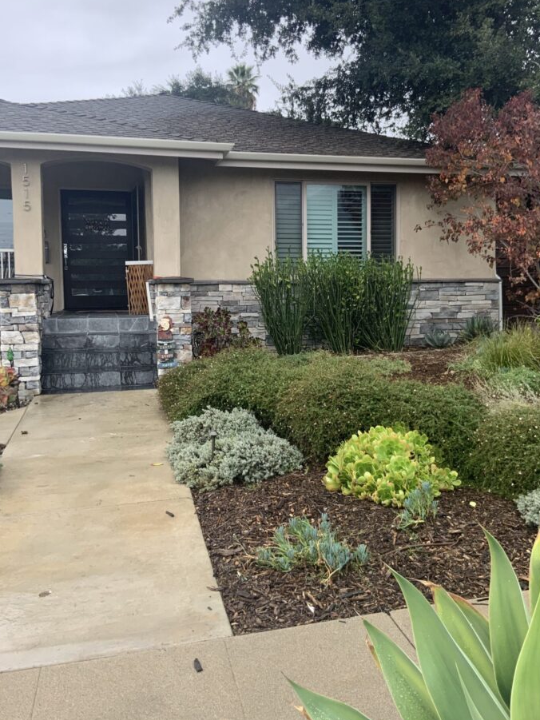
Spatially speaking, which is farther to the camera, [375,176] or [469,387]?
[375,176]

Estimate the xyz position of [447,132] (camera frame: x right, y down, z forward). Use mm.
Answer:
(2741, -3511, 8953)

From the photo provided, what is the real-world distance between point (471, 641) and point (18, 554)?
8.28 ft

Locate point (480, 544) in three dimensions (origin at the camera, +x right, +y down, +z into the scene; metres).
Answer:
(1.06, 0.93, 3.03)

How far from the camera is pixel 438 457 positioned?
386cm

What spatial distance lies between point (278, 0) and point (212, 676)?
49.1 ft

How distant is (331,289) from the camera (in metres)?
8.19

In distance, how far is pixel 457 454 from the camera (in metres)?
3.89

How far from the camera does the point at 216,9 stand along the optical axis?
1407 cm

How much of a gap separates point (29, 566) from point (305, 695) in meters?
2.26

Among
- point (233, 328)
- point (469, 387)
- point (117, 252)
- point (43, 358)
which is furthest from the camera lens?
point (117, 252)

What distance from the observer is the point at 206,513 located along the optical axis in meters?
3.61

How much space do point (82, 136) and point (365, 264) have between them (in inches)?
168

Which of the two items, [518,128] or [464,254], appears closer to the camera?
[518,128]

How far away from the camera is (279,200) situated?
9703 mm

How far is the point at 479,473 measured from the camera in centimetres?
375

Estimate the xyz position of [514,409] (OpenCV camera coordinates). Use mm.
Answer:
(1666, 335, 4026)

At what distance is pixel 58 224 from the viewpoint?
10.8m

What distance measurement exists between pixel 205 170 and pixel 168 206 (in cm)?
108

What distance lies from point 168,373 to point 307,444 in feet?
9.04

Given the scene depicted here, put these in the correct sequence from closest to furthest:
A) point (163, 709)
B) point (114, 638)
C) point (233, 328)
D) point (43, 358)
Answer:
point (163, 709)
point (114, 638)
point (43, 358)
point (233, 328)

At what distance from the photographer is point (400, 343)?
28.4 feet
